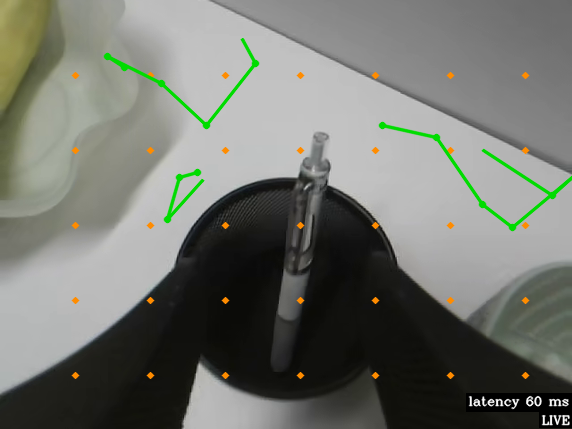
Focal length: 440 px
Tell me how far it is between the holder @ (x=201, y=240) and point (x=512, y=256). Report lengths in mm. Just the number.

190

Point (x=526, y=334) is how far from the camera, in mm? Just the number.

227

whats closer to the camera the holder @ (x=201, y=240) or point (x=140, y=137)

holder @ (x=201, y=240)

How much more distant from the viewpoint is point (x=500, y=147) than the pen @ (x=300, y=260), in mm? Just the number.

136

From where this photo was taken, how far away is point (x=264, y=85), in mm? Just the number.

317

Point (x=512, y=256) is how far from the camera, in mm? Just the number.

263

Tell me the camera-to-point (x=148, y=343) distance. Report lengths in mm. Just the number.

78

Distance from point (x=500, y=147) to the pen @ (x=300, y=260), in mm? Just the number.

200

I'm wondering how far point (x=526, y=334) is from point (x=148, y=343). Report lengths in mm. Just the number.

214

